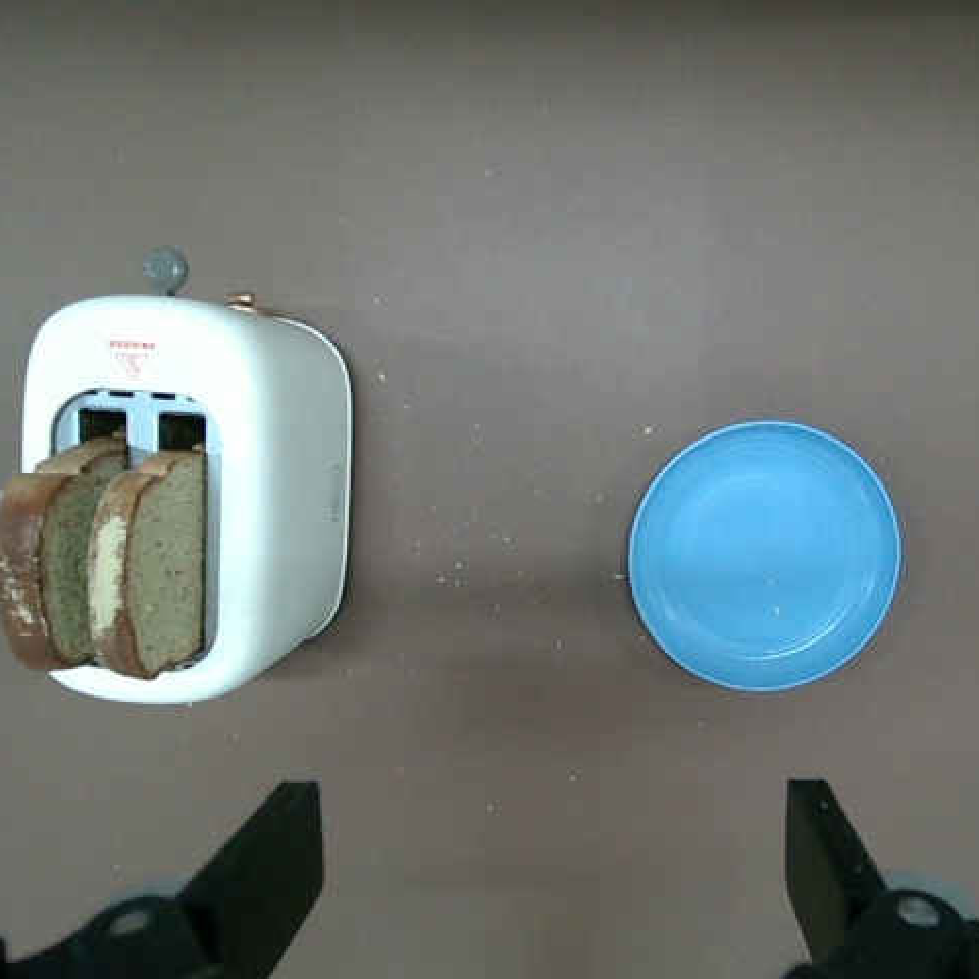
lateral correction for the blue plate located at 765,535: Right
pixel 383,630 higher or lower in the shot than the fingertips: Higher
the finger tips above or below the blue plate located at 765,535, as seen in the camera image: Below
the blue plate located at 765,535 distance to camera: 58.8 cm
